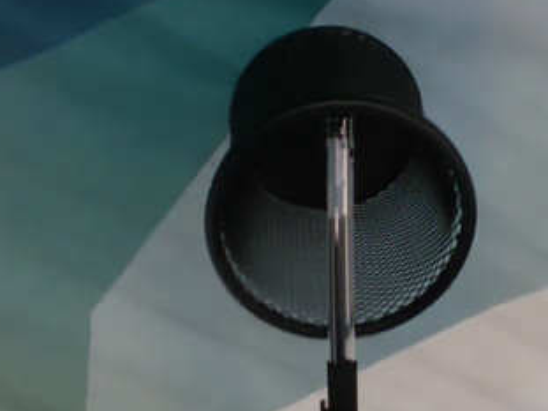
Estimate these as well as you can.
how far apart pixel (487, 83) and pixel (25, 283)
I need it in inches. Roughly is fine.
9
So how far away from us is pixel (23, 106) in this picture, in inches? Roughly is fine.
14
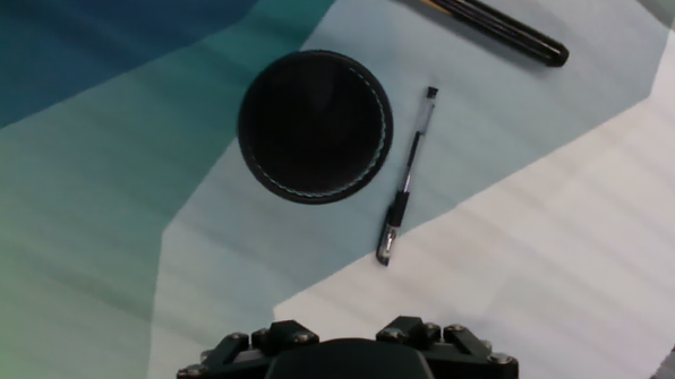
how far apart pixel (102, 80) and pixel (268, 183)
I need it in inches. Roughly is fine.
6
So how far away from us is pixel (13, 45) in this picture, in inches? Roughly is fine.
14
